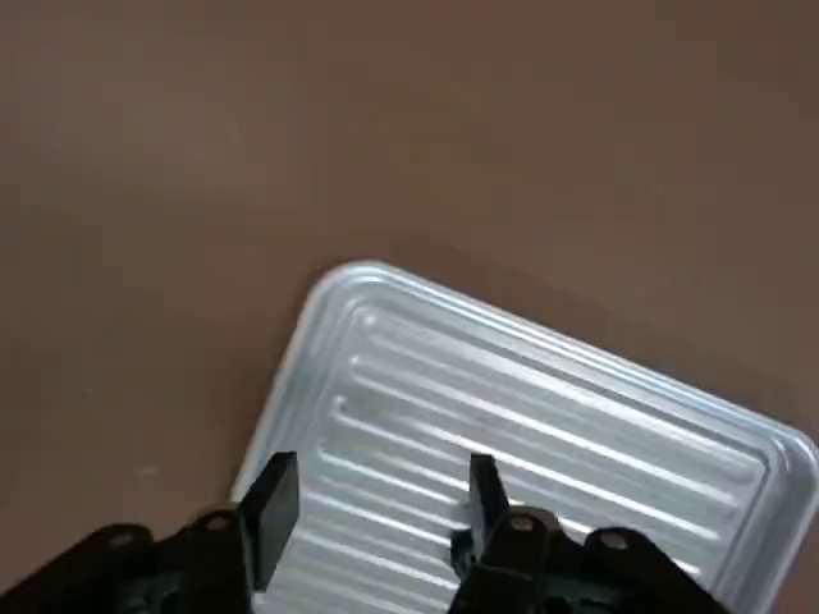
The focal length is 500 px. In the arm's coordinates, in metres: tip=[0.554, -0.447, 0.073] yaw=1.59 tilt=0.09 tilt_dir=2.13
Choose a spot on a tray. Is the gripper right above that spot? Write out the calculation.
Tray: at (407, 376)
Spot straight below the gripper: (384, 410)
Error right in the picture ≈ 0.010 m
Error up in the picture ≈ 0.016 m
Picture right, in the arm's axes = (cos(yaw), sin(yaw)) = (cos(1.59), sin(1.59)) = (-0.019, 1.000)
Picture up, in the arm's axes = (-sin(yaw), cos(yaw)) = (-1.000, -0.019)
Move = error right × picture right + error up × picture up = 0.010 × (-0.019, 1.000) + 0.016 × (-1.000, -0.019) = (-0.016, 0.010) m
Goal = tip + move = (0.554, -0.447) + (-0.016, 0.010) = (0.538, -0.437) m
Distance to move = √((-0.016)² + 0.010²) = 0.019 m
Lined up (within 0.02 m)? 0.019 < 0.02, so yes
